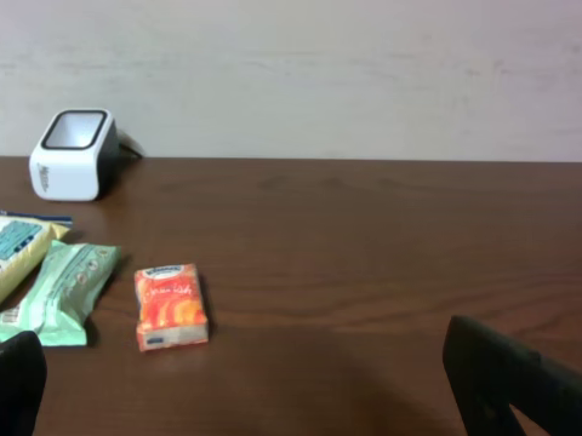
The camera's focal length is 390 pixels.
If someone behind the camera can't find the orange tissue pack at (171,320), should I say check to the left or right of the pale green pouch at (56,307)?
Right.
Which direction, left or right from the camera's perspective, does the pale green pouch at (56,307) travel if someone pushes it directly toward the orange tissue pack at (171,320)?
Right.
